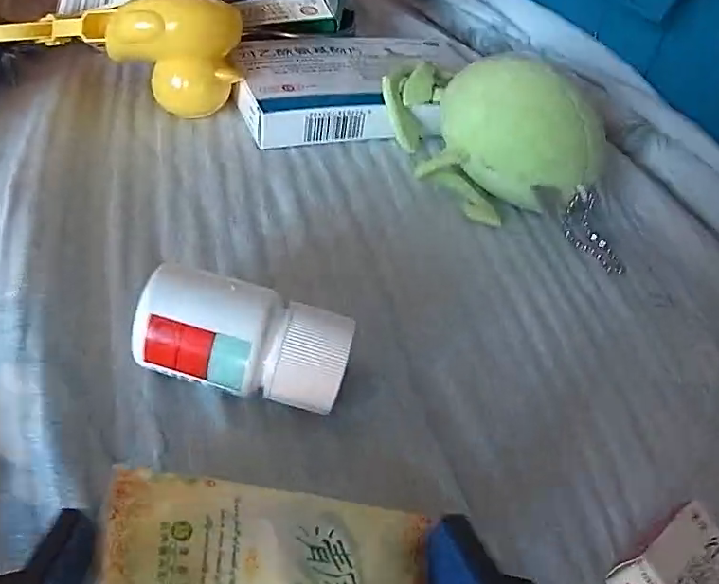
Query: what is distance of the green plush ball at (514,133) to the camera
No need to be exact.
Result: 8 inches
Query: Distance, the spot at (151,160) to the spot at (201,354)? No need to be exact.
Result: 4 inches
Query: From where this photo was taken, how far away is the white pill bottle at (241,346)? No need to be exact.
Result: 5 inches
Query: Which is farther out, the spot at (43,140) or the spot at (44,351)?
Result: the spot at (43,140)
